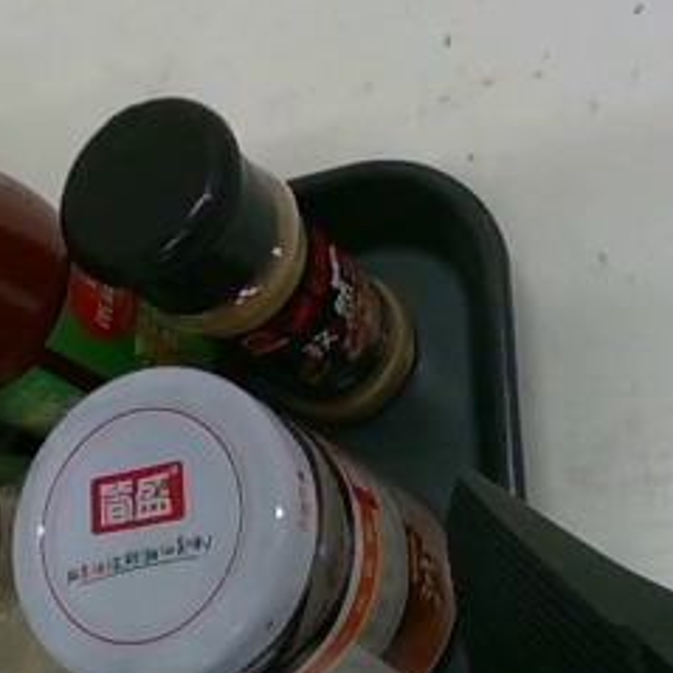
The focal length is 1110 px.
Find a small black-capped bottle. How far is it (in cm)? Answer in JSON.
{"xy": [175, 218], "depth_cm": 21.2}
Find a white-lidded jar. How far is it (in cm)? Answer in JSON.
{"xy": [206, 550], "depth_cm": 19.6}
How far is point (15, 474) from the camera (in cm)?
26.6
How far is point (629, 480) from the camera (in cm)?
25.7
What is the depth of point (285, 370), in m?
0.265
